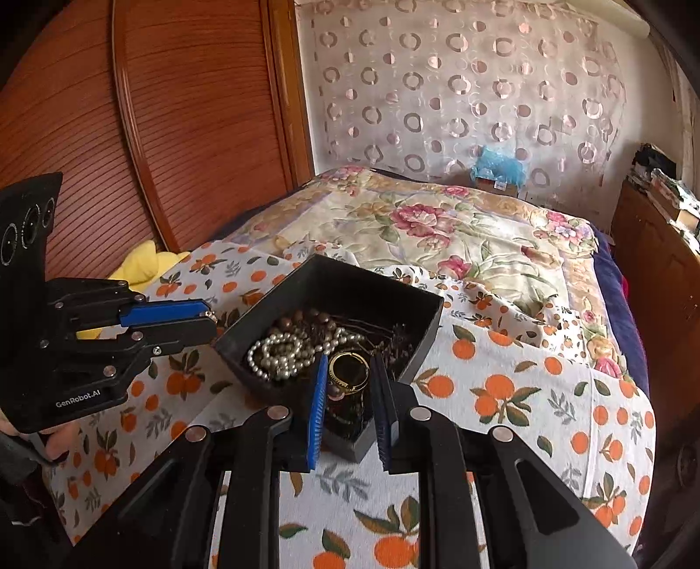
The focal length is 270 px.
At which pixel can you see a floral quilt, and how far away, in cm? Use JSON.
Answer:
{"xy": [459, 232], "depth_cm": 88.8}

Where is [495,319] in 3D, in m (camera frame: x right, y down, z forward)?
(0.333, 0.054, 0.543)

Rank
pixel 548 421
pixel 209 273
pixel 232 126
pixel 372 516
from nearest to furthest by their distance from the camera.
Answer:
pixel 372 516 < pixel 548 421 < pixel 209 273 < pixel 232 126

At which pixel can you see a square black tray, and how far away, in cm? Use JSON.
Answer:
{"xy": [407, 306], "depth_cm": 21.0}

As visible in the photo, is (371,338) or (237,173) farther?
(237,173)

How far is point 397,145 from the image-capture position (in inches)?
68.86

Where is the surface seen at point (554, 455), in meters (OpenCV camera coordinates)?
(0.161, 0.125, 0.135)

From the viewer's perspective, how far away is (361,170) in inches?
51.20

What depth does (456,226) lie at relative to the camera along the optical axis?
0.916 m

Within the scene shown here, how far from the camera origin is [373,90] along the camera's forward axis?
1.523m

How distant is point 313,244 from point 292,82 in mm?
1748

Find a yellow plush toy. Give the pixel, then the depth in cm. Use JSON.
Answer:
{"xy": [140, 261], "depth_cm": 51.8}

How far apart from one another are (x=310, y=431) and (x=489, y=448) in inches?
2.12

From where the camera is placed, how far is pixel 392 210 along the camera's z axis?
1048 mm

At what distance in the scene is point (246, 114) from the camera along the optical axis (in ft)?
2.879

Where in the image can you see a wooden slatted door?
(131,131)

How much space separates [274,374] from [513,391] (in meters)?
0.199

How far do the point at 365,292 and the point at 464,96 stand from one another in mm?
1835

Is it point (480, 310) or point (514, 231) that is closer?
point (480, 310)

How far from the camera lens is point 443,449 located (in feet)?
0.199

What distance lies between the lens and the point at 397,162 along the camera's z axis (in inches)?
72.70
